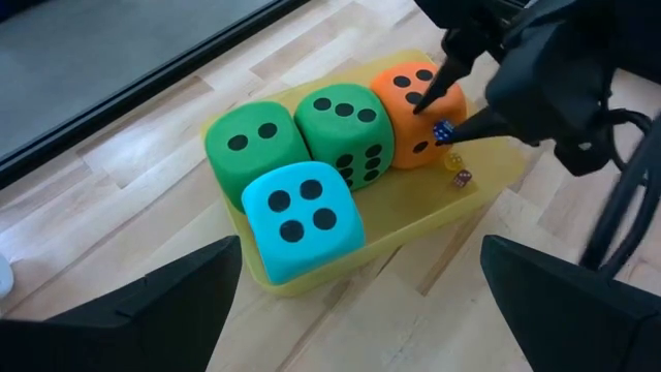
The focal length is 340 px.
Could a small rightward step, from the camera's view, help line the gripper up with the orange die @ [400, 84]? yes
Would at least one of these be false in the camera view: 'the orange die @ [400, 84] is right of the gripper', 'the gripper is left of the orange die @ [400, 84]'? no
